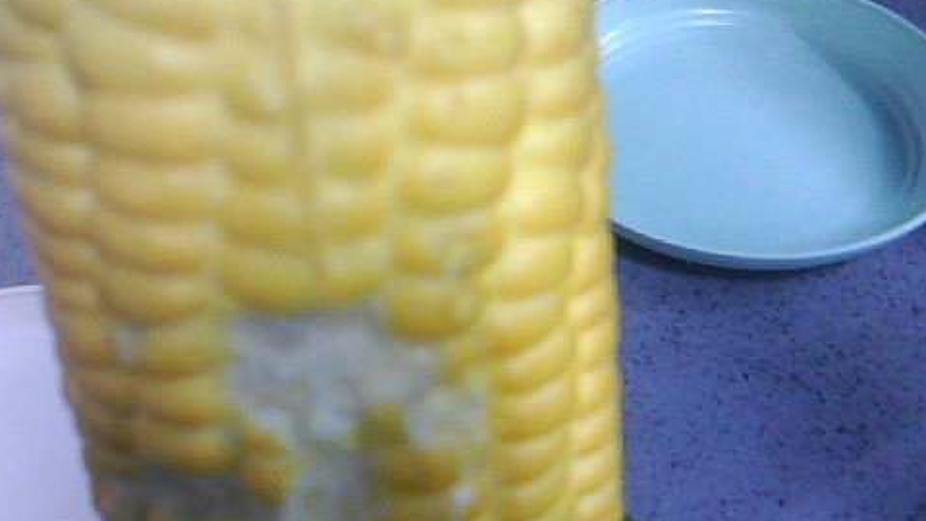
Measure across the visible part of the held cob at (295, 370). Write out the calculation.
Actual size ≈ 4.6 cm
Opposite edges: (66, 385), (613, 351)
Apparent size = √((613 − 66)² + (385 − 351)²) = 548 px
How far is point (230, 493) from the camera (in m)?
0.07
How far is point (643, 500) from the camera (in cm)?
34.5
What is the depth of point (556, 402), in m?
0.08
